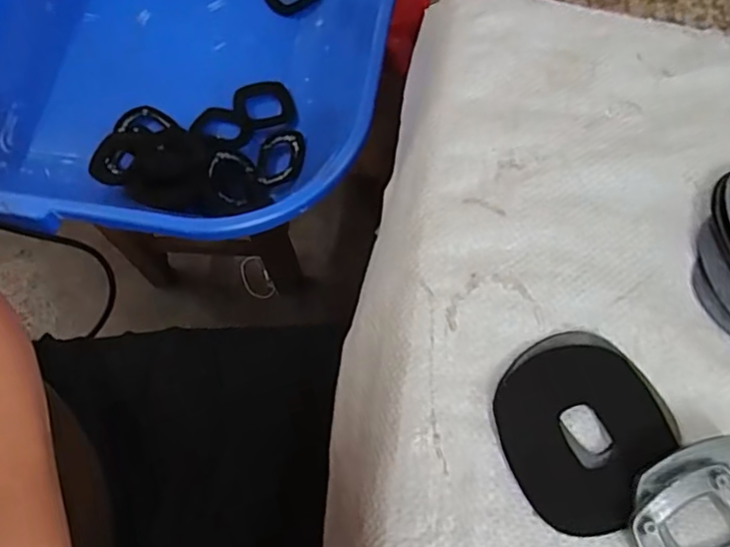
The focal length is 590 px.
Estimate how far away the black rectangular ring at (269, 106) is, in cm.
62.9
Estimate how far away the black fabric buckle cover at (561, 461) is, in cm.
27.7
